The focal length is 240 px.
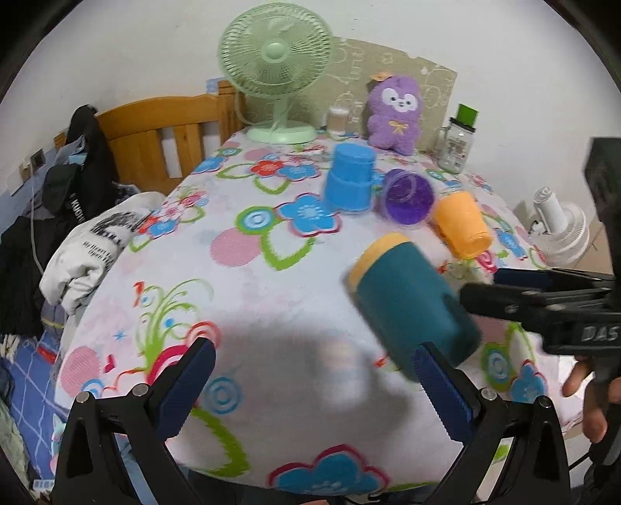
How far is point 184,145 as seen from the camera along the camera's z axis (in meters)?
0.59

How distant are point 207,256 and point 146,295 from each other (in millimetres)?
76

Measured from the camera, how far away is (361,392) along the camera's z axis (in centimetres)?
15.8

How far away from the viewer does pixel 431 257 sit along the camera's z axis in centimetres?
26.7

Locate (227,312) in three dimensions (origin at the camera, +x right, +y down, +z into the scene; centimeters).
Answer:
(-7.3, 3.5, 19.3)

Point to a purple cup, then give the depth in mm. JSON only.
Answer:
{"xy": [407, 198], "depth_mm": 338}

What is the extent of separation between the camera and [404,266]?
0.535 ft

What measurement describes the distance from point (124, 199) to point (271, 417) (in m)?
0.92

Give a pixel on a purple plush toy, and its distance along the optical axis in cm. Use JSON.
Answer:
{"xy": [394, 112], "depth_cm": 45.4}

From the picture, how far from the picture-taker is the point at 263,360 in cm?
16.9

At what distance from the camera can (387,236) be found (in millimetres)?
182

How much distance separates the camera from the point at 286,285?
0.22 m

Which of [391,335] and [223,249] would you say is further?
[223,249]

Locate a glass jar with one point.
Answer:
(458,143)

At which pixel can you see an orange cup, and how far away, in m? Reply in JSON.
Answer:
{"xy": [462, 225], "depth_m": 0.251}

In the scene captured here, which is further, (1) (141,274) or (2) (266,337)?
(1) (141,274)

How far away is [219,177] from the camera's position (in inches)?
13.63

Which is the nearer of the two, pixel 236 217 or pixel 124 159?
pixel 236 217

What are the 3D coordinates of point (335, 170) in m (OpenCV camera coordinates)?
(0.027, -0.122, 0.273)

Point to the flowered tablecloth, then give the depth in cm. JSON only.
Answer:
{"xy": [271, 310], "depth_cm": 19.9}

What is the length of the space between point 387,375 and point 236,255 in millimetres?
182

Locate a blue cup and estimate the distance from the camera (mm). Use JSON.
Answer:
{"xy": [349, 178], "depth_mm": 269}

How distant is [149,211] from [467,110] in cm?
79.8
